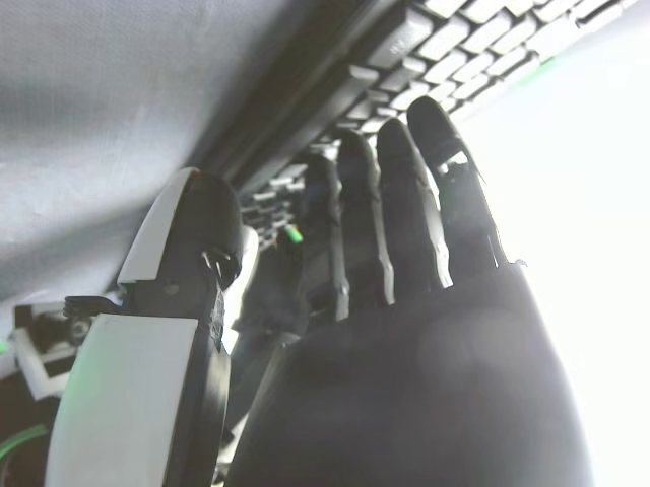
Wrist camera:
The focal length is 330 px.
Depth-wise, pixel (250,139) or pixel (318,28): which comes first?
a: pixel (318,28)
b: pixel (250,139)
a
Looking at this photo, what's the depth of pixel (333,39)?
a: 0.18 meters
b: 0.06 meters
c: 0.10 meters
c
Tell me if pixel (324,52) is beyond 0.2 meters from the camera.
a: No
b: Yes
a
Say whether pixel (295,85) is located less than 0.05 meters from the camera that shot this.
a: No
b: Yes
a
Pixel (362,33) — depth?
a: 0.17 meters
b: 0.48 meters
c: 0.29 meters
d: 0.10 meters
d
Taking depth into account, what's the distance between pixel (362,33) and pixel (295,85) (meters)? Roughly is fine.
0.03 meters
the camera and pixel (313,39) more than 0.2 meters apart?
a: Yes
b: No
b
